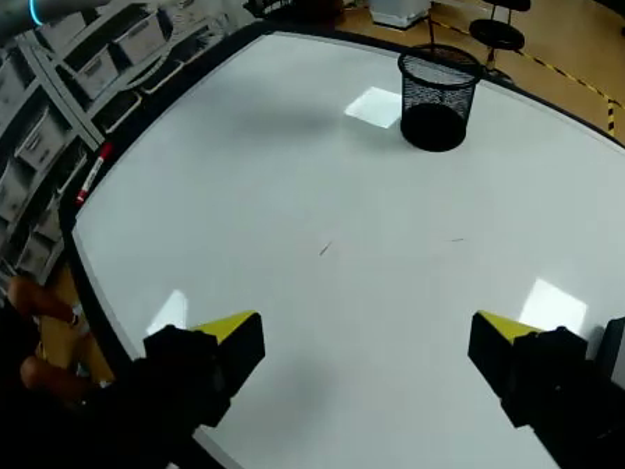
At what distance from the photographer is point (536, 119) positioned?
0.290m

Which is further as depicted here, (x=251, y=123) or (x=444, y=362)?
(x=251, y=123)

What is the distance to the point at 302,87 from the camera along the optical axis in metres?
0.410

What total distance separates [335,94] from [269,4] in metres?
1.734

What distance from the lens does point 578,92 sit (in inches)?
46.69

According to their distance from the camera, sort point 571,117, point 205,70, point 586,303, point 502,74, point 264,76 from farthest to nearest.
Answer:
point 502,74 → point 205,70 → point 264,76 → point 571,117 → point 586,303

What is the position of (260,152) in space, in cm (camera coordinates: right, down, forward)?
(-6.9, -10.2, 36.2)

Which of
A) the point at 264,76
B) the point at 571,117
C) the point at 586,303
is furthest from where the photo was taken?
the point at 264,76

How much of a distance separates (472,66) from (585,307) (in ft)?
0.910

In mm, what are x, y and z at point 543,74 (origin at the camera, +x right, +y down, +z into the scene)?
(1546, -1088, 1319)

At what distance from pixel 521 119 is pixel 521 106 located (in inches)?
1.18

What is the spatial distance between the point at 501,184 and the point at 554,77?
2.036 metres

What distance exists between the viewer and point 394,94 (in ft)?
1.185

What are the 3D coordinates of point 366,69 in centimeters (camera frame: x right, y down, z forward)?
(7.7, -25.7, 40.1)

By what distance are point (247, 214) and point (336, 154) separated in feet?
0.406

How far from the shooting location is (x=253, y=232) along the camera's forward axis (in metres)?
0.311

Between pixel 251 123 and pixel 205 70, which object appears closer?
pixel 251 123

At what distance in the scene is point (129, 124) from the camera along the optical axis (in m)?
0.503

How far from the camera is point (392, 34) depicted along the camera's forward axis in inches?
71.45

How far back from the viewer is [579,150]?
9.98 inches

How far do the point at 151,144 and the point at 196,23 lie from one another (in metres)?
1.583

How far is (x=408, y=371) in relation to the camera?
21.7 cm

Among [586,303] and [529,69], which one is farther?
[529,69]
